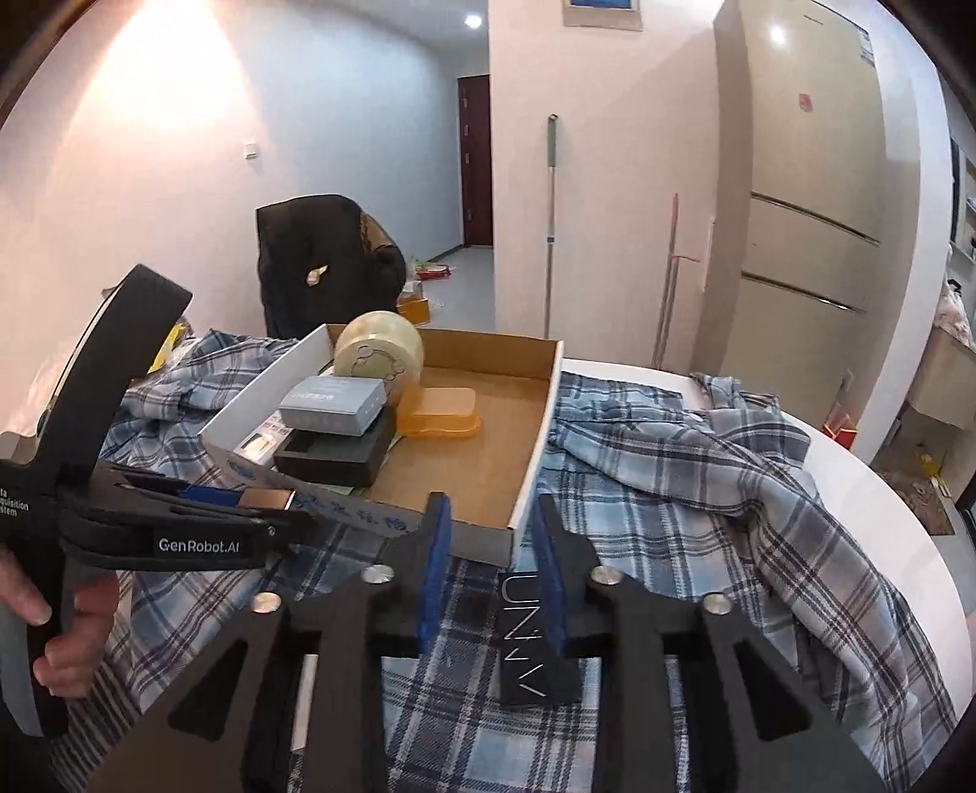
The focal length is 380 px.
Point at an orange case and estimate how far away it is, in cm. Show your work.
Pixel: (437, 412)
Edges: (396, 412), (478, 412)
Apparent size = 478 − 396 = 82 px
Physical size ≈ 5.9 cm
Depth = focal length × physical size / apparent size = 380 × 5.9 / 82 = 27.3 cm
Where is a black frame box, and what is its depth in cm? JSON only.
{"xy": [332, 458], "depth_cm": 21.2}
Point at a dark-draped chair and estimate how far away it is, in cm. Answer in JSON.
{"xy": [322, 261], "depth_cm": 129.6}
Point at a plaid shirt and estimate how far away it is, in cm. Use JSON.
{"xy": [701, 488], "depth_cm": 20.6}
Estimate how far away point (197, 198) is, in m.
1.16
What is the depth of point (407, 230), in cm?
307.1
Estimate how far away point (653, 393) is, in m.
0.32
